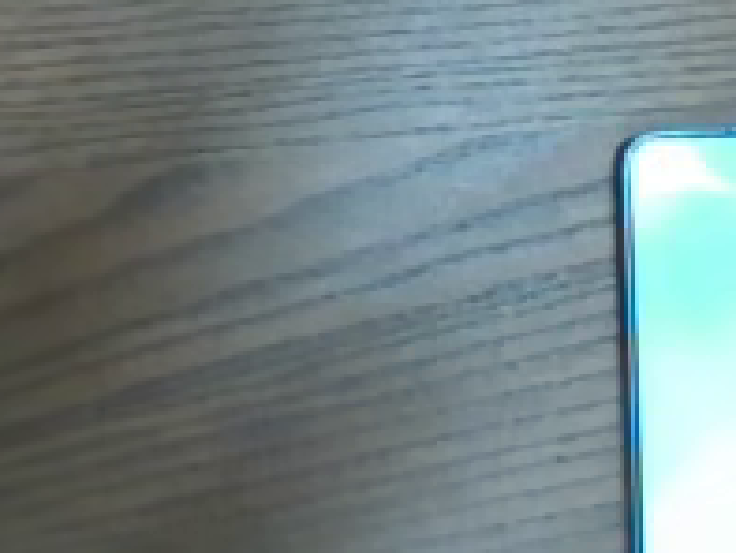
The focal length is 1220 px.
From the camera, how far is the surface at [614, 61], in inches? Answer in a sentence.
Along the camera's viewing axis, the surface at [614, 61] is 13.1 inches out.
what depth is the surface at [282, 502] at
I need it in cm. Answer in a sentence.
Seen from the camera, the surface at [282, 502] lies at a depth of 33.2 centimetres.
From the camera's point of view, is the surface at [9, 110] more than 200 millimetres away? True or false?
true
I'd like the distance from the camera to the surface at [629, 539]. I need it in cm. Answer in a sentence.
From the viewpoint of this photo, the surface at [629, 539] is 33.9 centimetres away.
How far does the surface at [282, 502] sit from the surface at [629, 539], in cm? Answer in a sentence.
A straight line from the surface at [629, 539] to the surface at [282, 502] would be 9.6 centimetres long.
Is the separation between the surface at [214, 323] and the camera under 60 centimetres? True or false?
true
